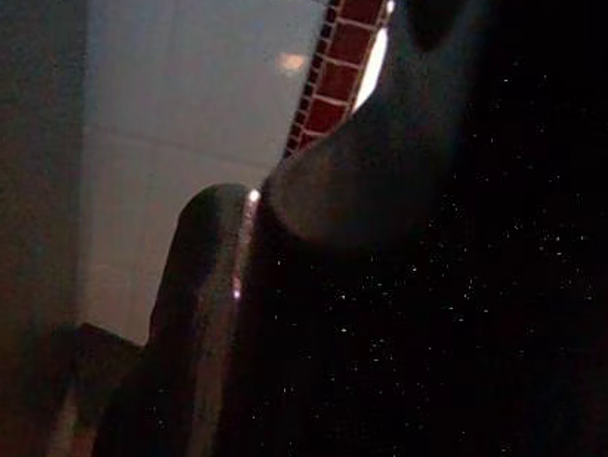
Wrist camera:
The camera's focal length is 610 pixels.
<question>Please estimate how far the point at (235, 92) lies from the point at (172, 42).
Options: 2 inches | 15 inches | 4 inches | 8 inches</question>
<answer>4 inches</answer>
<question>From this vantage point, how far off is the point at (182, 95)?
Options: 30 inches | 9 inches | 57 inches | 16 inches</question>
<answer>30 inches</answer>
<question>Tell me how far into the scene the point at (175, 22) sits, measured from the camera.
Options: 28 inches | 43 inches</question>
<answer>28 inches</answer>
